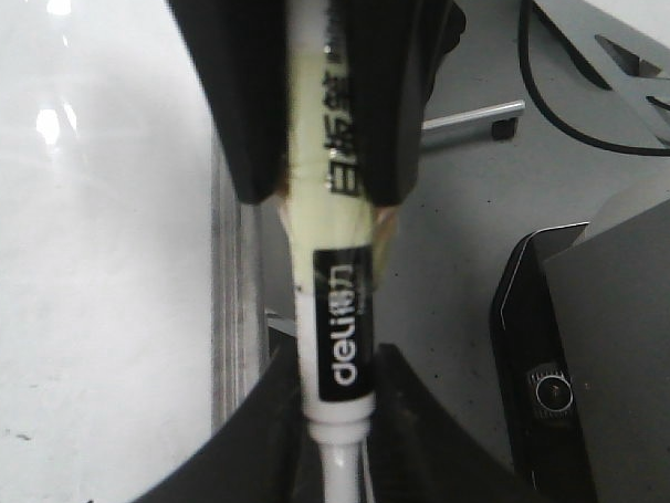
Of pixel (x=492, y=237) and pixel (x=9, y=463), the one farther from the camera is pixel (x=492, y=237).
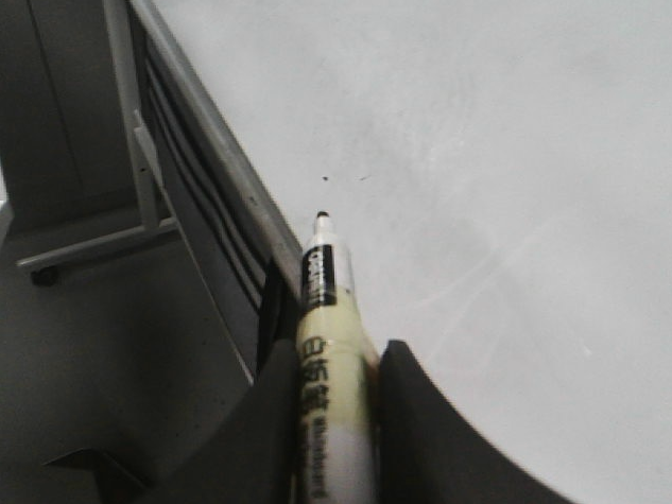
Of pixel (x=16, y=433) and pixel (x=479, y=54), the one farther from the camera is pixel (x=16, y=433).
